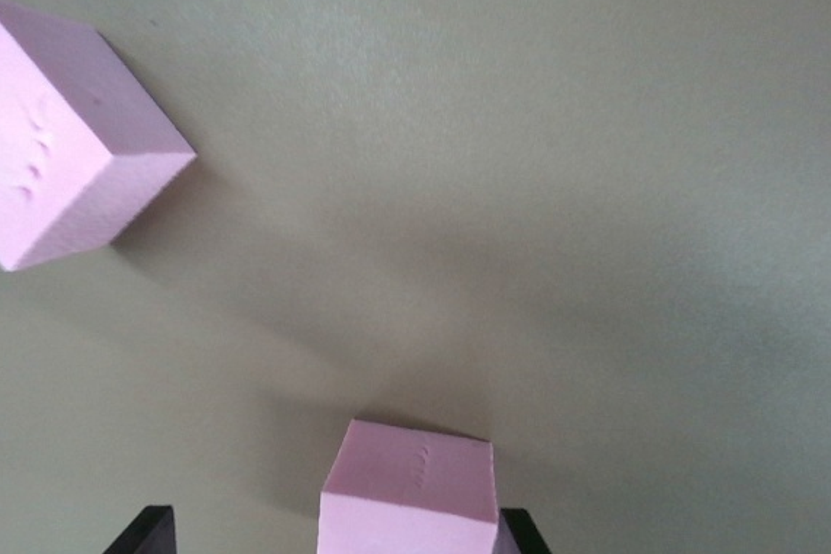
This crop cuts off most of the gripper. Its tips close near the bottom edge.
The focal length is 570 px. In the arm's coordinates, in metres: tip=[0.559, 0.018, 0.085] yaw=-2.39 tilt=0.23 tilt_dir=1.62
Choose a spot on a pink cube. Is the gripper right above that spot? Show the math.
Pink cube: pixel (403, 540)
Going straight down, the gripper lands at: (379, 411)
Error right in the picture: about 0.016 m
Error up in the picture: about -0.024 m
Picture right, in the arm's axes = (cos(yaw), sin(yaw)) = (cos(-2.39), sin(-2.39)) = (-0.731, -0.683)
Picture up, in the arm's axes = (-sin(yaw), cos(yaw)) = (0.683, -0.731)
Move = error right * picture right + error up * picture up = 0.016 * (-0.731, -0.683) + (-0.024) * (0.683, -0.731) = (-0.028, 0.007) m
Goal = tip + move = (0.559, 0.018) + (-0.028, 0.007) = (0.531, 0.025) m
Length of the move = sqrt((-0.028)^2 + 0.007^2) = 0.029 m
Lined up (within 0.02 m)? 0.029 >= 0.02, so no
